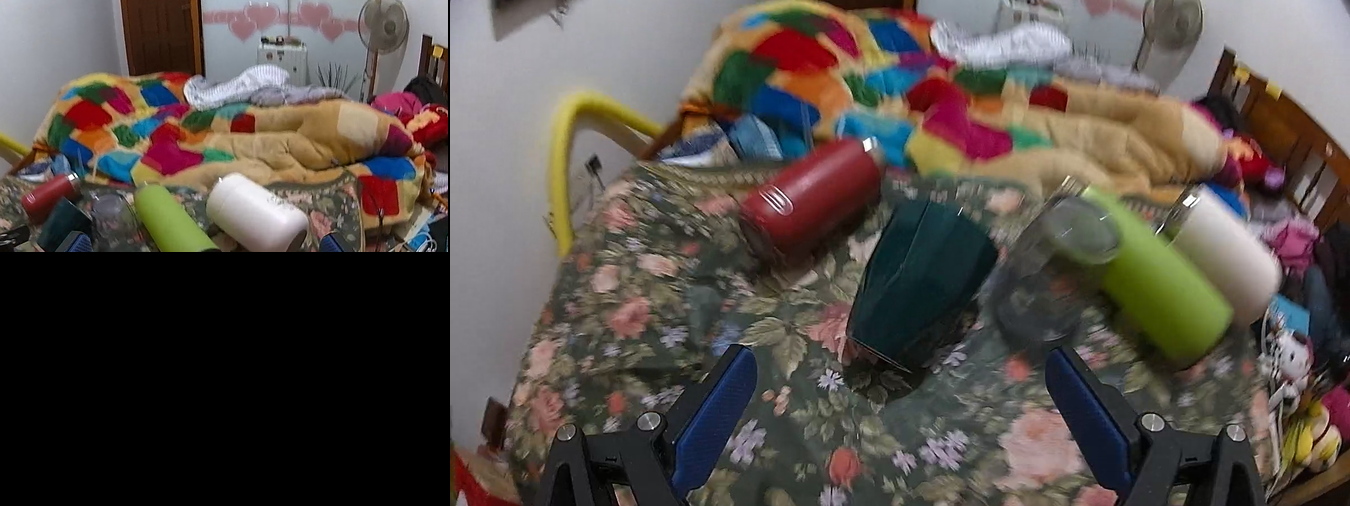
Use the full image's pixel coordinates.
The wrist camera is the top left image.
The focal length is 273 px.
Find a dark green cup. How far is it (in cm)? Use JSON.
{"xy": [62, 225], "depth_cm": 35.4}
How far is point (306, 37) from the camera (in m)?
1.870
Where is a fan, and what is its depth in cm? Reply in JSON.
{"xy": [382, 27], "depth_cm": 127.3}
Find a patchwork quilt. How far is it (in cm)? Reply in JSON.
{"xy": [211, 137], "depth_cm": 81.2}
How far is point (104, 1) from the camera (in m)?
2.299
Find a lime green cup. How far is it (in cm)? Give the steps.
Location: (180, 234)
Edges: (156, 246), (194, 219)
Size in pixels = sqrt((194 - 156)^2 + (246 - 219)^2) = 47 px
True size ≈ 6.1 cm
Depth = focal length * true size / size in pixels = 273 * 6.1 / 47 = 35.4 cm
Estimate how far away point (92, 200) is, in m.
0.486
